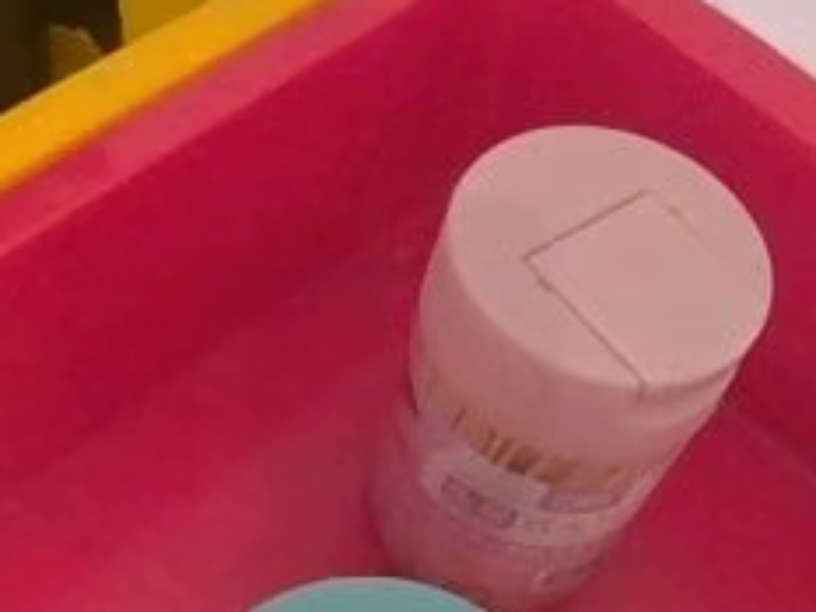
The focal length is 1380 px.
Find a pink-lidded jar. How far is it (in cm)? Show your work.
Position in the image: (597, 292)
Edges: (418, 323), (704, 418)
Span in pixels = sqrt((704 - 418)^2 + (418 - 323)^2) = 301 px
Actual span: about 4.4 cm
Depth = focal length * actual span / span in pixels = 1380 * 4.4 / 301 = 20.2 cm
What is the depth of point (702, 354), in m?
0.195
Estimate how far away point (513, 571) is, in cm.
24.0
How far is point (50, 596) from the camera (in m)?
0.246
